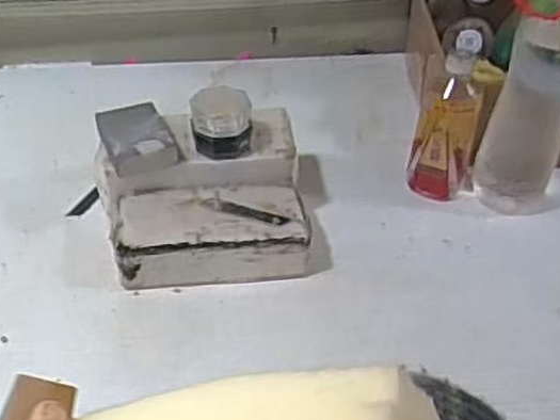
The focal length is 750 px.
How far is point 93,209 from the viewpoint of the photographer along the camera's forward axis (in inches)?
35.45

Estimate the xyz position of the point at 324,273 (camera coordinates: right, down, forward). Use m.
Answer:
(0.049, 0.071, 0.842)

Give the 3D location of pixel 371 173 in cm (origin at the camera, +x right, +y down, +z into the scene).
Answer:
(12.0, -4.8, 100.8)

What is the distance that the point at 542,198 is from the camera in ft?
3.060

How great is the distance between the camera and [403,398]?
0.140 m

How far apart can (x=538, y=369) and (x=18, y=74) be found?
0.888 metres

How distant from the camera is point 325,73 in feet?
3.862

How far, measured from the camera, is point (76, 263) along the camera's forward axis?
83.0cm

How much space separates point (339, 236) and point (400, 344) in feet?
0.554

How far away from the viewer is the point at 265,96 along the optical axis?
112.1 cm

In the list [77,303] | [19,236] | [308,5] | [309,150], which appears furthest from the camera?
[308,5]

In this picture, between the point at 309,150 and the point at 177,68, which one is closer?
the point at 309,150

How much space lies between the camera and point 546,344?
30.26 inches

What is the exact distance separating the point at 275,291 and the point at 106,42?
610 mm

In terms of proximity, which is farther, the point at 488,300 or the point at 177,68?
the point at 177,68

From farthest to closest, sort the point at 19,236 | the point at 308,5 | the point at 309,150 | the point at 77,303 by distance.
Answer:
the point at 308,5
the point at 309,150
the point at 19,236
the point at 77,303

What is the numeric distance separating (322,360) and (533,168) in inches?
13.48

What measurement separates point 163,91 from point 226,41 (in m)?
0.156

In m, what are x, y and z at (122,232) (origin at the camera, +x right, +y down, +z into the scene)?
(-0.168, 0.024, 0.789)

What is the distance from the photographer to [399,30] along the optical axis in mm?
1226

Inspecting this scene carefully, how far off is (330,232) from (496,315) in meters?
0.205

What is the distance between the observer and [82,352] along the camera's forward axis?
72.7cm

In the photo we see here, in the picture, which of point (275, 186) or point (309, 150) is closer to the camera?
point (275, 186)
